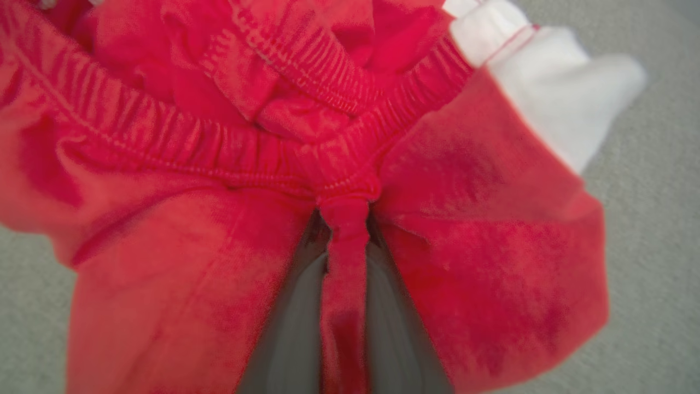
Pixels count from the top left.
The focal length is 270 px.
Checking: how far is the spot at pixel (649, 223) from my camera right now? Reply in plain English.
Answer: The spot at pixel (649, 223) sits 10.5 centimetres from the camera.
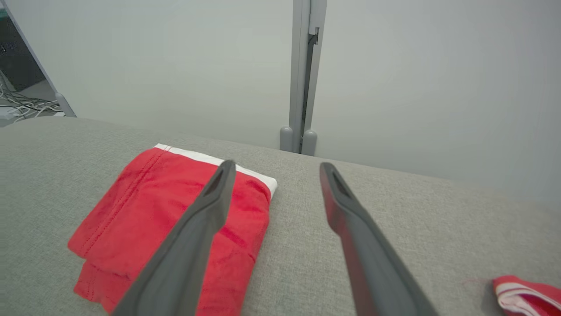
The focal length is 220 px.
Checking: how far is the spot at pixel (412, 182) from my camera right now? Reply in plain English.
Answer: The spot at pixel (412, 182) sits 31.0 centimetres from the camera.
